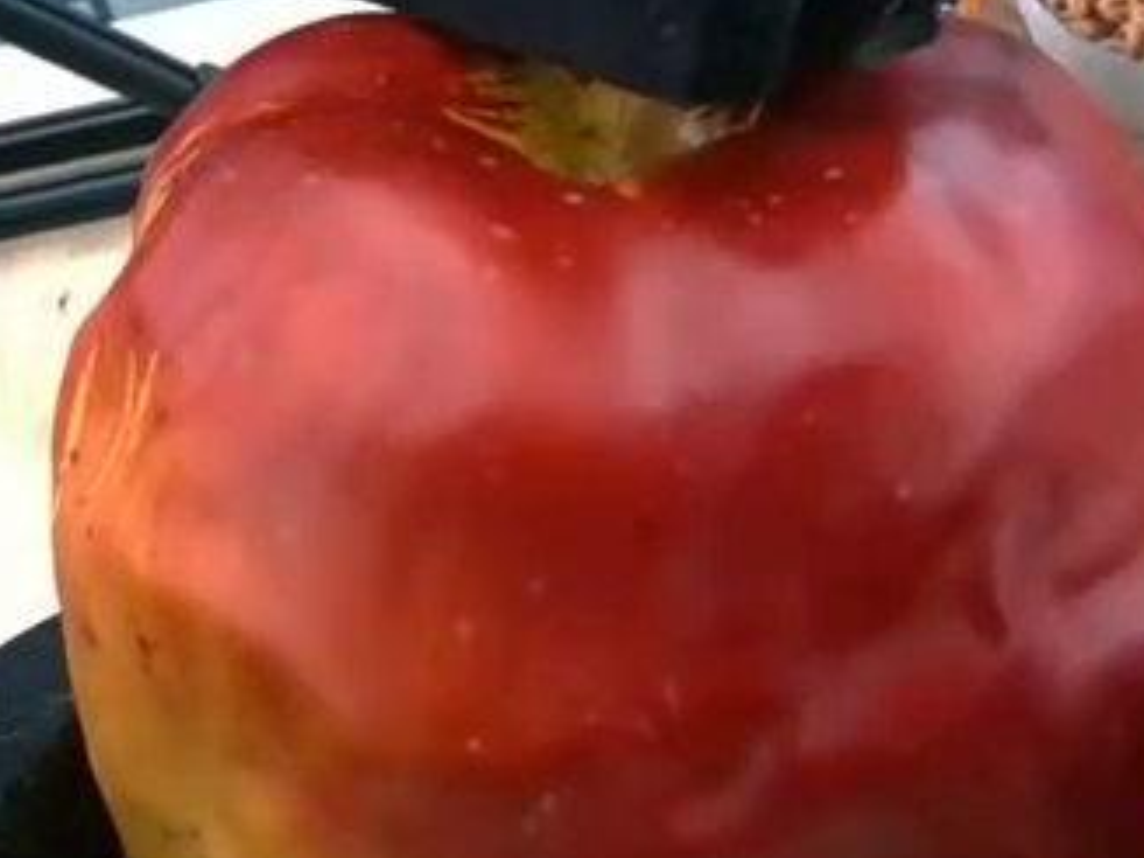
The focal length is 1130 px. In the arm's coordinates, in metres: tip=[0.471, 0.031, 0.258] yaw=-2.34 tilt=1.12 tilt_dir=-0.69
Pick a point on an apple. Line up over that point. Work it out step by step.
Apple: at (648, 492)
Where the gripper would land: (622, 565)
Offset right in the picture: about 0.005 m
Offset up in the picture: about -0.026 m (measured in the arm's xy plane; from this camera angle, the point appears above the landing spot)
Picture right, in the arm's axes = (cos(yaw), sin(yaw)) = (cos(-2.34), sin(-2.34)) = (-0.696, -0.718)
Picture up, in the arm's axes = (-sin(yaw), cos(yaw)) = (0.718, -0.696)
Move = offset right * picture right + offset up * picture up = 0.005 * (-0.696, -0.718) + (-0.026) * (0.718, -0.696) = (-0.022, 0.015) m
Goal = tip + move = (0.471, 0.031) + (-0.022, 0.015) = (0.449, 0.046) m
Length of the move = sqrt((-0.022)^2 + 0.015^2) = 0.027 m
Lined up already (within 0.02 m)? 0.027 >= 0.02, so no
